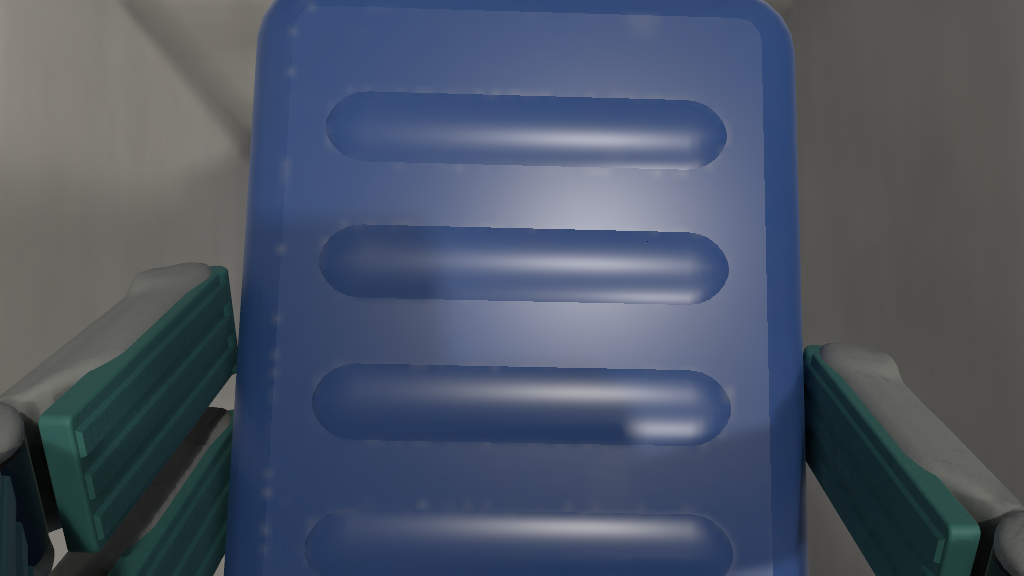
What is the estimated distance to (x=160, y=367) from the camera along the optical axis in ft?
0.36

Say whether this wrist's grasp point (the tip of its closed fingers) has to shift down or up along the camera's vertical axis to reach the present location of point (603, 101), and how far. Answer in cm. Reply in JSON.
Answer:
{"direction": "up", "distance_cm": 5.1}

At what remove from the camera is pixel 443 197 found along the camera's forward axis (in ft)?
0.43

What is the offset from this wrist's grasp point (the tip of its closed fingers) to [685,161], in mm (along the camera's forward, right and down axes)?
(2, 27, -41)

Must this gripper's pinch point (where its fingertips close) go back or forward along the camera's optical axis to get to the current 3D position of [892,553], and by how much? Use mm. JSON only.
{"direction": "back", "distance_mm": 24}

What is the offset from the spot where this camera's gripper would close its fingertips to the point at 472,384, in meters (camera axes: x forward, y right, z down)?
(-0.003, -0.007, -0.006)

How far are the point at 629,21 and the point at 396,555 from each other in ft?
0.30

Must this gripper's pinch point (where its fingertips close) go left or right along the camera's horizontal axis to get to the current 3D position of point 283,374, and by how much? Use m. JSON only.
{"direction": "left", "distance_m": 0.036}

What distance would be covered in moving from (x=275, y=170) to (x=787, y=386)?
3.43 inches

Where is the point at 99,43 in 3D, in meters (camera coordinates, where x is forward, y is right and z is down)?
(0.311, -0.153, -0.091)

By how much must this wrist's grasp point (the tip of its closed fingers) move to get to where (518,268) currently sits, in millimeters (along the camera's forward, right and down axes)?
(-1, 0, -24)

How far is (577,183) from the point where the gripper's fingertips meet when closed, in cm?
3.9

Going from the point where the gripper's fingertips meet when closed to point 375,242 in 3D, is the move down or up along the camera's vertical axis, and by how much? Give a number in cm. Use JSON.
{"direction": "up", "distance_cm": 2.8}

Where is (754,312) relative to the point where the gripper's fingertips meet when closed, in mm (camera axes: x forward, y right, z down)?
(0, 37, -17)

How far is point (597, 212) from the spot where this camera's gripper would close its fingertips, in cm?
3.5

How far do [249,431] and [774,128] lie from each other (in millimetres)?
95

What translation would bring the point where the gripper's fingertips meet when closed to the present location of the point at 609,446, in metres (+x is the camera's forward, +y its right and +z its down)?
(-0.004, 0.014, 0.003)

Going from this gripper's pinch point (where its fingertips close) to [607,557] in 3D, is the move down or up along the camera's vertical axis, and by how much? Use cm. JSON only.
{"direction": "down", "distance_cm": 1.9}

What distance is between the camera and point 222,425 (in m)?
0.14

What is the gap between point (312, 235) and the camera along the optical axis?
0.13m
